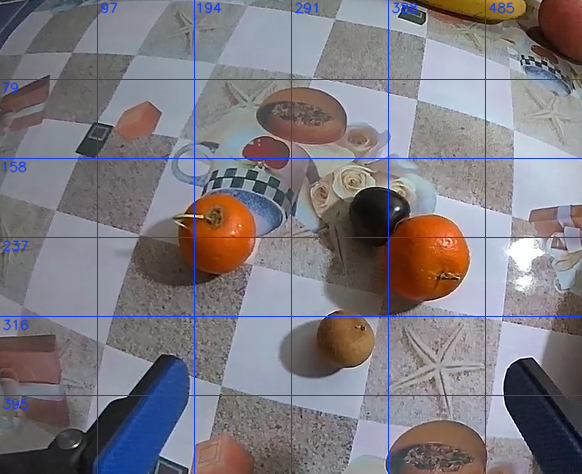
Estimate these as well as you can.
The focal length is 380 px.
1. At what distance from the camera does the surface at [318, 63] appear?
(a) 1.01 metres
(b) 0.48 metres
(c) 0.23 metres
c
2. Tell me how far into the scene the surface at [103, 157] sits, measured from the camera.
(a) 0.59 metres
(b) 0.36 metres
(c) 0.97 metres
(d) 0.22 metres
d
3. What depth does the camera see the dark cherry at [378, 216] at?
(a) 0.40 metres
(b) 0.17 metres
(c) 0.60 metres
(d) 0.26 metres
b
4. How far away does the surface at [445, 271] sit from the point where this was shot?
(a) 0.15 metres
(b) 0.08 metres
a
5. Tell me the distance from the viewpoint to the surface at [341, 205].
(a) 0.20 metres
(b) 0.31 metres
a
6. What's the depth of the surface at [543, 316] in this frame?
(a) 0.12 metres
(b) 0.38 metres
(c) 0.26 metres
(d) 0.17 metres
d
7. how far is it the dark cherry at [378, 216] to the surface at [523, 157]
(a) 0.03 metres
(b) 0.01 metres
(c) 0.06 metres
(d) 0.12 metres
d
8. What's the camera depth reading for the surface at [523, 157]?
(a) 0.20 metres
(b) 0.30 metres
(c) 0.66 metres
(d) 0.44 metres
a
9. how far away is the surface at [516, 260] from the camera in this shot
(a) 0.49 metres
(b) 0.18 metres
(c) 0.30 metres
b
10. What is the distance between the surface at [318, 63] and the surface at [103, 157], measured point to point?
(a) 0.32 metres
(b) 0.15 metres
b
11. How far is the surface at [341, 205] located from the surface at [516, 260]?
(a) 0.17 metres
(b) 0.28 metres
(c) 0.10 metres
c
